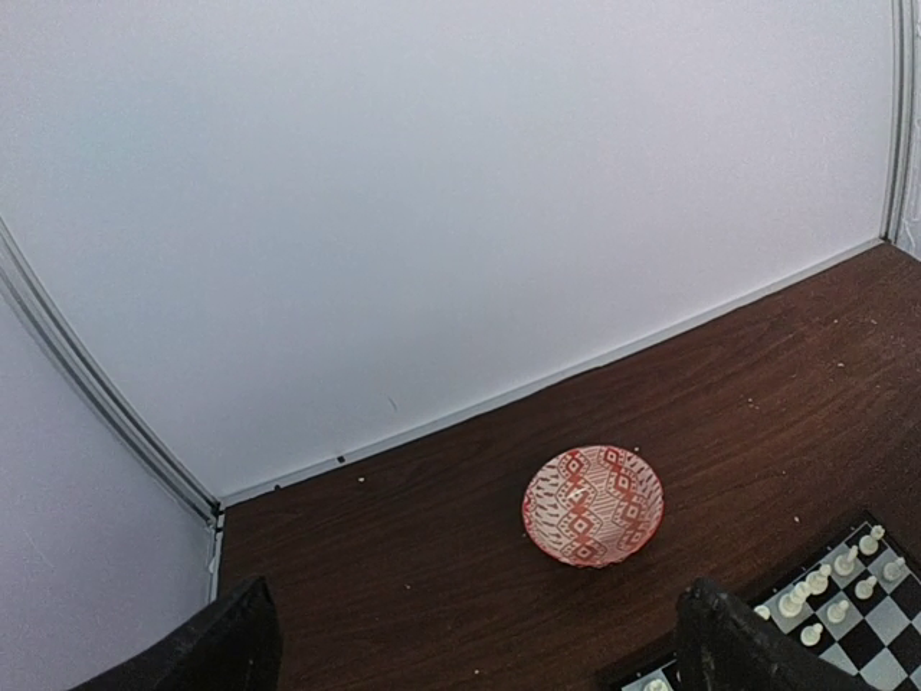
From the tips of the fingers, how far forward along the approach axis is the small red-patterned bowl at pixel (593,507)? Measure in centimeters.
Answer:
That'd be 27.0 cm.
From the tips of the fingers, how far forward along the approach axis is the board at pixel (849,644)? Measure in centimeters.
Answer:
That'd be 7.4 cm.
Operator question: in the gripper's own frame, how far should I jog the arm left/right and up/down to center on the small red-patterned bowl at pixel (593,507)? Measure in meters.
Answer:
To line the gripper up with the small red-patterned bowl at pixel (593,507) in its own frame, it should move 0.108 m to the right and 0.213 m down.
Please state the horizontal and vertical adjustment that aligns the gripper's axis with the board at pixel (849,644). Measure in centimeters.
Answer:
To center the board at pixel (849,644) on the tool axis, the gripper moves 28.1 cm to the right and 20.8 cm down.
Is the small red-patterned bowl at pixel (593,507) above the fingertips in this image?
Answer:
Yes.
